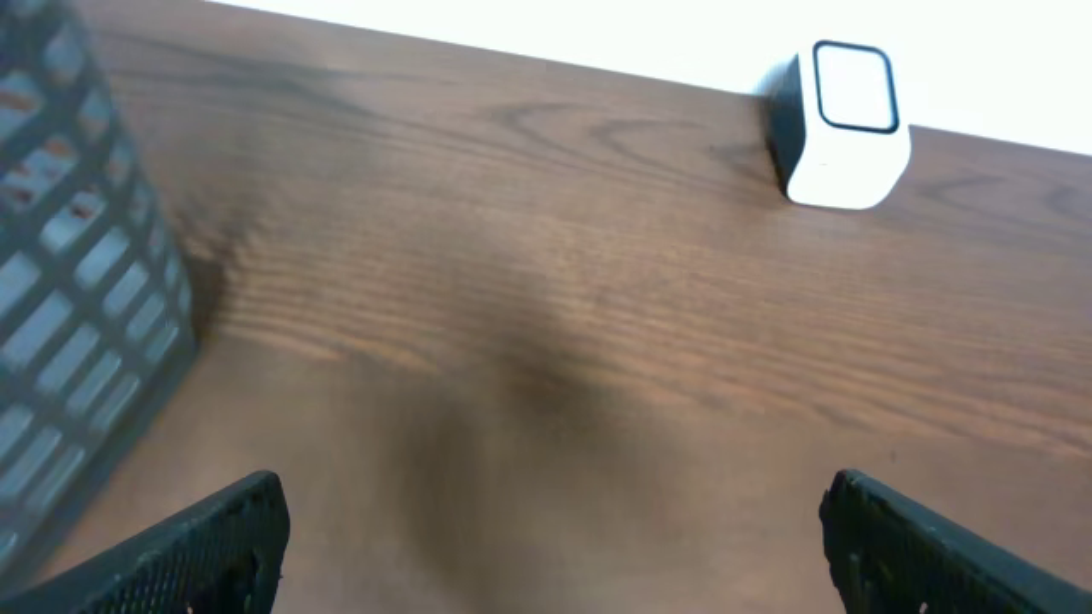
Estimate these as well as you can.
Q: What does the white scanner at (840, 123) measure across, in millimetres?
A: roughly 114 mm
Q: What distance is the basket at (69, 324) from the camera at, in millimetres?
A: roughly 209 mm
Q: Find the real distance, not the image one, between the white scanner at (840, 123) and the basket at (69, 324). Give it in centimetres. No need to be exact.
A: roughly 48 cm
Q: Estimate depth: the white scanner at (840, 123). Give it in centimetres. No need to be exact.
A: roughly 42 cm
